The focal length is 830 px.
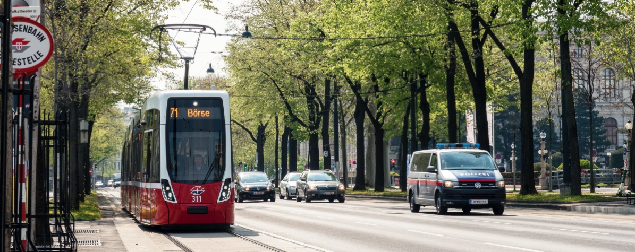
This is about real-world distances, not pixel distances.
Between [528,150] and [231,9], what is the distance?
88.1ft

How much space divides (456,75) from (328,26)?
22.8 feet

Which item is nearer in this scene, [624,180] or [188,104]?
[188,104]

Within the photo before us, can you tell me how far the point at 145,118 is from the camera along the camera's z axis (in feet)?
66.8

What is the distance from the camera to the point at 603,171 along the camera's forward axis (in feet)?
197

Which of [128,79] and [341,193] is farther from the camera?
[341,193]

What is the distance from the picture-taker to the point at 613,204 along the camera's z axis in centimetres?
2829

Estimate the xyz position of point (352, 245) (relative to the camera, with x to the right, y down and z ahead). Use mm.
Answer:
(615, 2139, 14806)

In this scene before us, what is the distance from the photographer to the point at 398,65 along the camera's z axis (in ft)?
125

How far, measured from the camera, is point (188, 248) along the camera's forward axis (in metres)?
14.7

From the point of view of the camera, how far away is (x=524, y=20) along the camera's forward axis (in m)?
28.4

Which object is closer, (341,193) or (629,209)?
(629,209)

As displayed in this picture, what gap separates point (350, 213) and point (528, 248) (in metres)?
13.8

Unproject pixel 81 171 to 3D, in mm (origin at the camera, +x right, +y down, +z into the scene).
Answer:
(-9840, 1906, 34580)

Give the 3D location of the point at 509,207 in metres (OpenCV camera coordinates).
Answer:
(7.16, 3.03, 31.01)

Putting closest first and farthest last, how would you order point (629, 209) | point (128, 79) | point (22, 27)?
point (22, 27) → point (629, 209) → point (128, 79)

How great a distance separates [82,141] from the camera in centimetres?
2766

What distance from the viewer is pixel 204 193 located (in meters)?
18.1

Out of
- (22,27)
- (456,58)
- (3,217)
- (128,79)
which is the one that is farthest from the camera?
(456,58)

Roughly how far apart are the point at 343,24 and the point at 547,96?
738 inches

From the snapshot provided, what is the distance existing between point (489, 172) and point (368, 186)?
34.2 metres

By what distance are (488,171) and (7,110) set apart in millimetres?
20280

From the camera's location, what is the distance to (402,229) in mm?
18615
